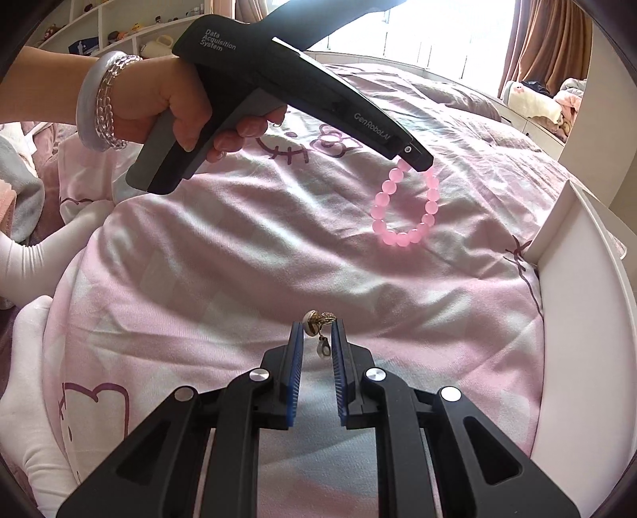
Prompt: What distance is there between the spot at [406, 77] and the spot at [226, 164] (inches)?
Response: The actual distance between the spot at [406, 77] and the spot at [226, 164] is close to 23.2 inches.

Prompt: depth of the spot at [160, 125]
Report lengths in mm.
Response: The spot at [160, 125] has a depth from the camera of 108 millimetres.

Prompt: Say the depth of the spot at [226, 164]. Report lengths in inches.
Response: Along the camera's viewing axis, the spot at [226, 164] is 8.8 inches out.

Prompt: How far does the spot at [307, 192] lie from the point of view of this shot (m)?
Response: The depth of the spot at [307, 192] is 0.216 metres.

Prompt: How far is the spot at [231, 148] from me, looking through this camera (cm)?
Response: From the viewpoint of this photo, the spot at [231, 148] is 13.3 centimetres away.

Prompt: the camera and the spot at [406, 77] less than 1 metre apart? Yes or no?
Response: yes

